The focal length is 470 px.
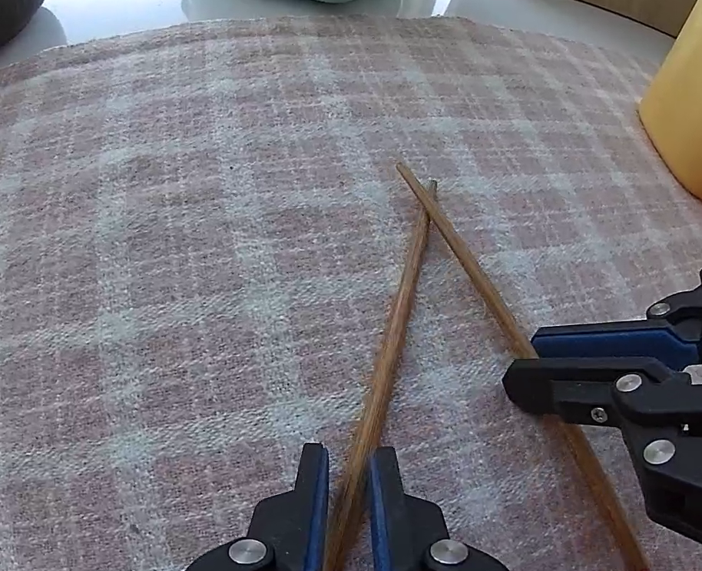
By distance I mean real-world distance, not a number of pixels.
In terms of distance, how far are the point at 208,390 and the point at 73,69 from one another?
191mm

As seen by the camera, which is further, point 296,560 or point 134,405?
point 134,405

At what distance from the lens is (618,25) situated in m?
0.392

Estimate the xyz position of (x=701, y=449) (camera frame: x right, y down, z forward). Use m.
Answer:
(0.071, 0.030, 0.071)

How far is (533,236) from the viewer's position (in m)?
0.186

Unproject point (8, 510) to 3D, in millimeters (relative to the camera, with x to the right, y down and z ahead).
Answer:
(-101, 62, 99)

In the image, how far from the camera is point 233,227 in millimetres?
161

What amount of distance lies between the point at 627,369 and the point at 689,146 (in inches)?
8.22

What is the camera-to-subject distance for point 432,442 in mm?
135

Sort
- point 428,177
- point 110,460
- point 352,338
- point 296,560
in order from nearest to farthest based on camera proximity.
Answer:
point 296,560, point 110,460, point 352,338, point 428,177

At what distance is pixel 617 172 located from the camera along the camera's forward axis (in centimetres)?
22.7

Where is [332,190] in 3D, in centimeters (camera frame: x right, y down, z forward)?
(-0.7, -3.6, 17.8)

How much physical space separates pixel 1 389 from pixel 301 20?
0.792 ft

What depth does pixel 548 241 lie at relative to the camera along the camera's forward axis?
0.187m

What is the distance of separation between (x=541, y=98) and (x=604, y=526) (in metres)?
0.226

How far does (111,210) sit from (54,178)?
0.120 ft

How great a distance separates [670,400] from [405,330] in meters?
0.086

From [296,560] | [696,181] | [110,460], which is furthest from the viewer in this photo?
[696,181]

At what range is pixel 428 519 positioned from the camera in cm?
8.6

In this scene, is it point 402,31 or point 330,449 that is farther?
point 402,31

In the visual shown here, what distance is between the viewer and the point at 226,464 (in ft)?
0.397

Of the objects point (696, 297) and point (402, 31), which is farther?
point (402, 31)

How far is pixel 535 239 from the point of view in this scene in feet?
0.609
